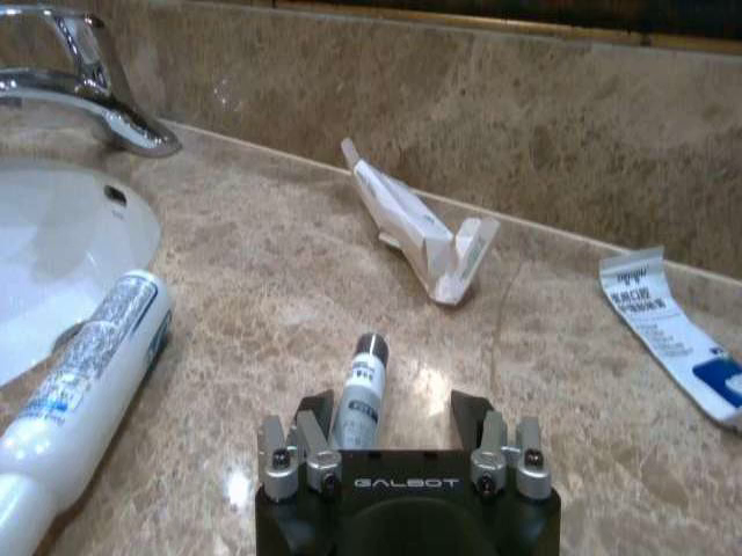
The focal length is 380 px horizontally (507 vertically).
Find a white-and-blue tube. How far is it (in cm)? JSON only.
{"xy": [673, 335], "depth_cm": 26.3}
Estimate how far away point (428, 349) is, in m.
0.256
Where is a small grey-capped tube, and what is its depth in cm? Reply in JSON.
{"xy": [361, 396], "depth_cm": 19.3}
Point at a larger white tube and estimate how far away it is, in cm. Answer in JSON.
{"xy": [81, 387], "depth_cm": 18.5}
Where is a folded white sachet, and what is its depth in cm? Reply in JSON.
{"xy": [417, 233], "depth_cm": 27.0}
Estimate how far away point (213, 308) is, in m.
0.282
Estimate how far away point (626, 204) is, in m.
0.321
